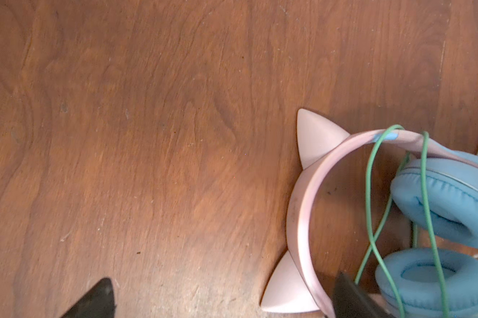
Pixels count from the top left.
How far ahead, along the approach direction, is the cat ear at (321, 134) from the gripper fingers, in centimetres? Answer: 13.6
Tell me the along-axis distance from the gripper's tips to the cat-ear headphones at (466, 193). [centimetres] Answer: 8.8
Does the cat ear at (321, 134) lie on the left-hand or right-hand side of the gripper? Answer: right
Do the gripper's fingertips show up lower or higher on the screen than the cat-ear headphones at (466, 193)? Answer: lower
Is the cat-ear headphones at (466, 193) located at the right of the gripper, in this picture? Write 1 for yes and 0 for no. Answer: 1
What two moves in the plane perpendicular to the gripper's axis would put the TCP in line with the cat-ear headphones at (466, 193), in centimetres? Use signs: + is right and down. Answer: 18.5, 2.4
